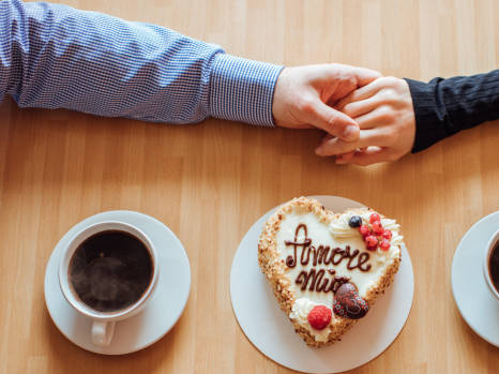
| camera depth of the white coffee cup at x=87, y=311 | 709mm |
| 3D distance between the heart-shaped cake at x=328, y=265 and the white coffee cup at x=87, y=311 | 236mm |
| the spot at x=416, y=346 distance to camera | 765mm |
